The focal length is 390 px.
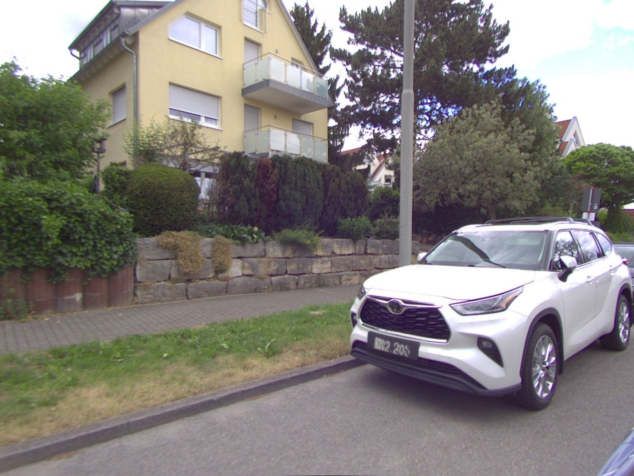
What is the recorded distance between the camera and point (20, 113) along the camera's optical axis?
7.61 meters

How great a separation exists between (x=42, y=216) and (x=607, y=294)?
7991mm

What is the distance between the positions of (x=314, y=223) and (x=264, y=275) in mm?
2292

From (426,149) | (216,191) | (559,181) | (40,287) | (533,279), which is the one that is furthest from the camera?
(559,181)

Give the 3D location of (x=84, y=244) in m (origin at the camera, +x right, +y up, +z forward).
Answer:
(-3.95, -0.10, 6.83)

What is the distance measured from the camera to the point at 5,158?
25.5 ft

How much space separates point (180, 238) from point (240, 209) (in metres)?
1.55

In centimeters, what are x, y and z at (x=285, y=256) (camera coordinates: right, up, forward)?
(-78, -43, 978)

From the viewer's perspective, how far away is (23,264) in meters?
6.33

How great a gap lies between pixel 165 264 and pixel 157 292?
544 millimetres

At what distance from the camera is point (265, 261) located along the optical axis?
9.36 metres

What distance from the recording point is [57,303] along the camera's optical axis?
678 centimetres

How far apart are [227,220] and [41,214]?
12.3 ft

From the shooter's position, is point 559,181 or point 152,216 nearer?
point 152,216

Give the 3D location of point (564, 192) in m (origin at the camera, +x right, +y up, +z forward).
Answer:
(14.08, 2.51, 21.94)

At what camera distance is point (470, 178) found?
471 inches

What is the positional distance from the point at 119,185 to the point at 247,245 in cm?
288

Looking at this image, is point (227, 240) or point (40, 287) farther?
point (227, 240)

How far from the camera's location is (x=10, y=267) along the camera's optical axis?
6.27m

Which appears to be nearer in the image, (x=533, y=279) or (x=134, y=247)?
(x=533, y=279)

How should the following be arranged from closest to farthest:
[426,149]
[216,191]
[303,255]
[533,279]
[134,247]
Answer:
[533,279] → [134,247] → [216,191] → [303,255] → [426,149]

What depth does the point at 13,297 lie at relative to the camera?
20.8ft

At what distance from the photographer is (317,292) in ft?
30.4
